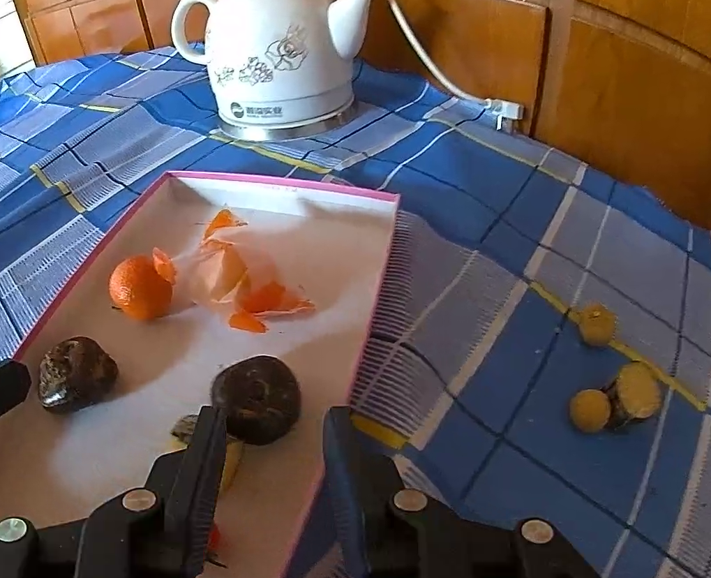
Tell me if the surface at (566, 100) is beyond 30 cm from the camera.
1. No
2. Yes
2
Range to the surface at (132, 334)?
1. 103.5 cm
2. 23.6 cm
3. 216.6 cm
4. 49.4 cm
2
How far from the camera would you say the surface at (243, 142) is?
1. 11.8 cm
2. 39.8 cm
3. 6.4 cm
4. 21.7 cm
2
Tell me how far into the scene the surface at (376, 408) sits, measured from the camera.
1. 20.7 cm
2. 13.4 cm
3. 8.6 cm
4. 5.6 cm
1
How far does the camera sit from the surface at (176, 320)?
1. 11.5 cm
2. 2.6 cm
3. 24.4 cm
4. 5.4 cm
3
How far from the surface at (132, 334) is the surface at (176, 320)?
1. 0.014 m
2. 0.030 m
2
